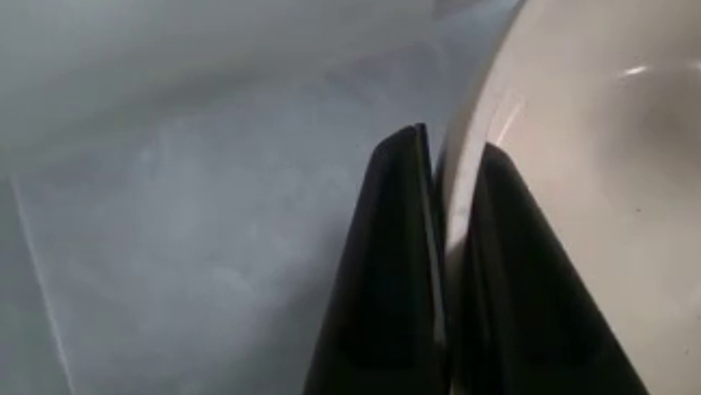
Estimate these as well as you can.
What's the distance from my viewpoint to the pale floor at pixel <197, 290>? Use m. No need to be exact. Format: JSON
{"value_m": 0.69}

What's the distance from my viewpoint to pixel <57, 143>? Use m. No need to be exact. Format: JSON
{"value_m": 0.56}

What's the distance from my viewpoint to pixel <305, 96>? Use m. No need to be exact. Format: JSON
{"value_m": 0.69}

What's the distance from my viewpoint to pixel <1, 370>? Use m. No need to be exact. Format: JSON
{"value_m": 0.61}

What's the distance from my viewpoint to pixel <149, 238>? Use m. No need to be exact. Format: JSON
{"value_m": 0.70}

